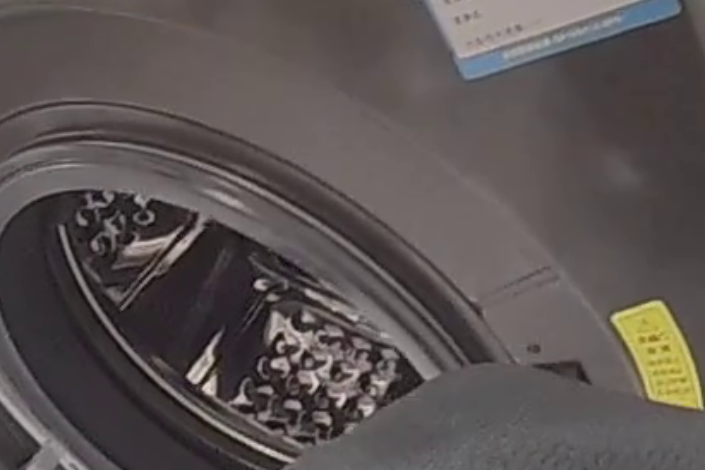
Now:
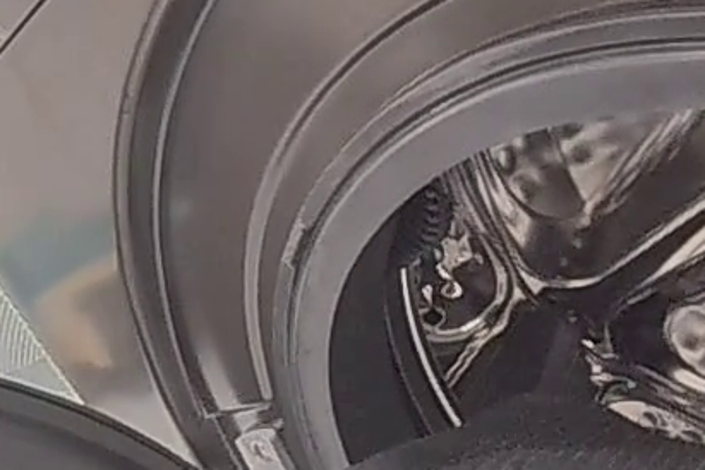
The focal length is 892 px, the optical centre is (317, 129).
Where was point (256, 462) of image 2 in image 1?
out of view
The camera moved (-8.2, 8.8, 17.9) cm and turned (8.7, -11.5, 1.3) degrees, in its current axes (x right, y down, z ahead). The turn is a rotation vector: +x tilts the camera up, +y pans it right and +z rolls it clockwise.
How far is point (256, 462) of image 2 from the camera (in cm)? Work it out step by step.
In image 1: out of view, so can't triangulate
Estimated depth ≈ 36.7 cm
